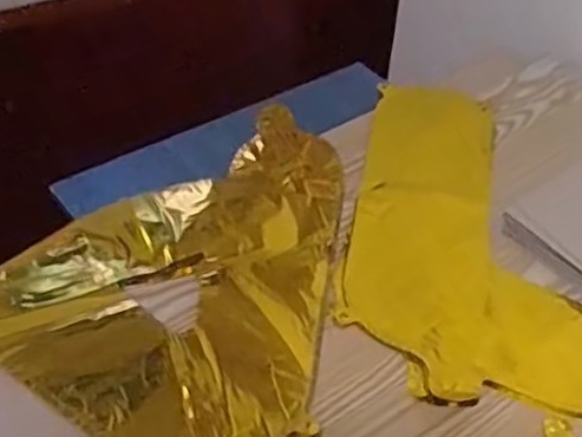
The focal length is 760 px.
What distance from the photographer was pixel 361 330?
2.018 ft

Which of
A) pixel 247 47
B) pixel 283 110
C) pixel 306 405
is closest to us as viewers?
pixel 306 405

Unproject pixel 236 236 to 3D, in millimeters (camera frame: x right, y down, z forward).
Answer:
(-46, 16, 665)

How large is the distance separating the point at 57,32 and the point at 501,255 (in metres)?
0.732

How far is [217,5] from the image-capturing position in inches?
47.78

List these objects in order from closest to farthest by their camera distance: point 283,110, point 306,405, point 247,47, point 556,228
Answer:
point 306,405 < point 556,228 < point 283,110 < point 247,47

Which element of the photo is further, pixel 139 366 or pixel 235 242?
pixel 235 242

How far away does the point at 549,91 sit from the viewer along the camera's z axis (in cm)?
87.0

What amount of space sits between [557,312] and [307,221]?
0.231 m

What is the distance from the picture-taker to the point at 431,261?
2.225 feet

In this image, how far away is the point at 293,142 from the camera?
0.782 m

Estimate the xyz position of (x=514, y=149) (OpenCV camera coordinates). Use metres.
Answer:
(0.233, -0.072, 0.781)

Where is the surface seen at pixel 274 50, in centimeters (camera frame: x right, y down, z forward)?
(-2.8, -29.2, 132.7)

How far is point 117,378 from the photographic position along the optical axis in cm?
57.0

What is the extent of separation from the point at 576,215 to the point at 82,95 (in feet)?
2.706

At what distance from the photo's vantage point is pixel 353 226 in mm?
701

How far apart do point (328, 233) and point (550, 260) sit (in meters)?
0.203

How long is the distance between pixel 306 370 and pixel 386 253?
15.6 cm

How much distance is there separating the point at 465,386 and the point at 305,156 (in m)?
0.293

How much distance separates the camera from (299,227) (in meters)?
0.679

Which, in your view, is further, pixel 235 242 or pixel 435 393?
pixel 235 242

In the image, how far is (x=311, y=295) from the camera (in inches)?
24.85
